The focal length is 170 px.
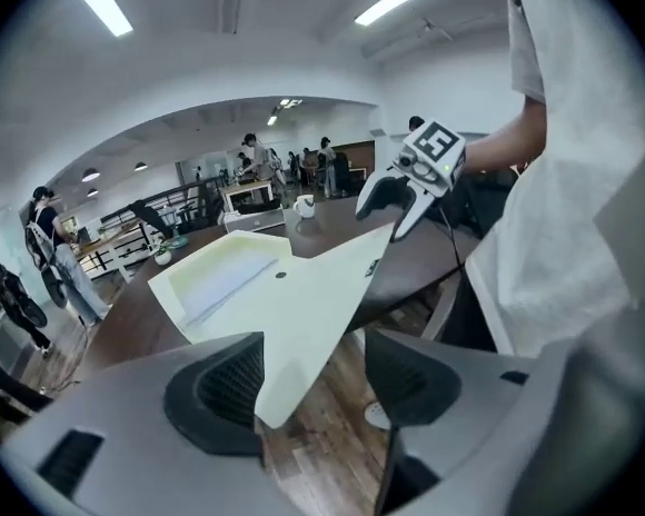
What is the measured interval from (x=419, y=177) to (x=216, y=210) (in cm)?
351.8

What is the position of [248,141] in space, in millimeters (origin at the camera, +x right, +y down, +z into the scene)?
(-1266, -1995, 2350)

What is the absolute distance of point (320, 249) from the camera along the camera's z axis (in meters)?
0.508

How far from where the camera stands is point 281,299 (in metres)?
0.333

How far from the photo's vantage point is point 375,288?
0.351 m

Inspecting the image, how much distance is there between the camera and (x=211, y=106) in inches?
65.06

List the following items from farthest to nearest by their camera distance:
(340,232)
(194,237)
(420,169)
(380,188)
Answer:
(194,237) > (340,232) > (380,188) > (420,169)

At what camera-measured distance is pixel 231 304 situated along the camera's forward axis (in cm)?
32.1

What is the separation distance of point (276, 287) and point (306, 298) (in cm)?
8.1

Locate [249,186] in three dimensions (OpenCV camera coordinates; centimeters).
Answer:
(-124.6, -122.4, 256.9)

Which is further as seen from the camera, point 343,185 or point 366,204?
point 343,185

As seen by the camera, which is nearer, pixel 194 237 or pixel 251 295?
pixel 251 295

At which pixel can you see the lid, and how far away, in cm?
[303,307], 31.1 cm

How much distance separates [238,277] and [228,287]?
0.128 feet

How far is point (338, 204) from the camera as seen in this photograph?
93.9cm

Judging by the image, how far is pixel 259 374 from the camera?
0.259 feet

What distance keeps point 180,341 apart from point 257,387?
30.5cm

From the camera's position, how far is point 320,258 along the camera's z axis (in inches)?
17.71
